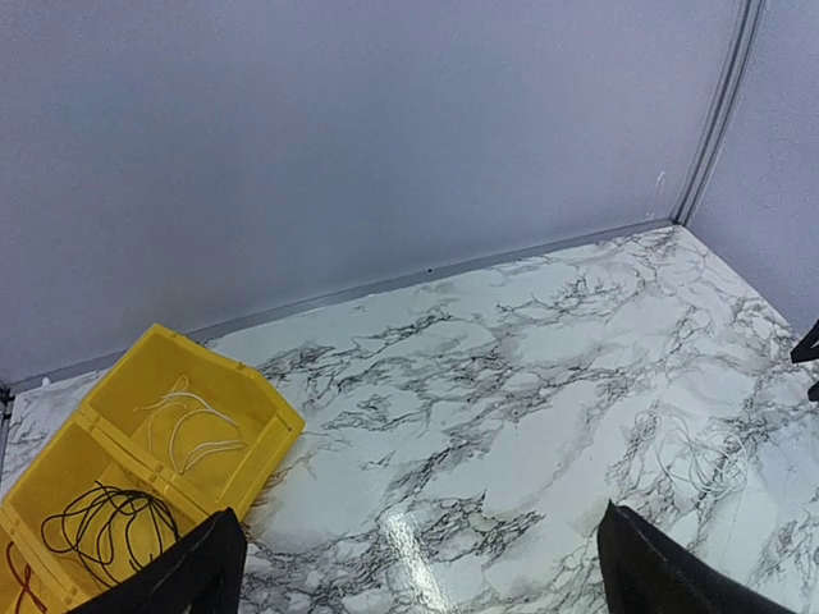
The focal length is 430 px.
To line up with the yellow bin at (149,403), the gripper must shift left.
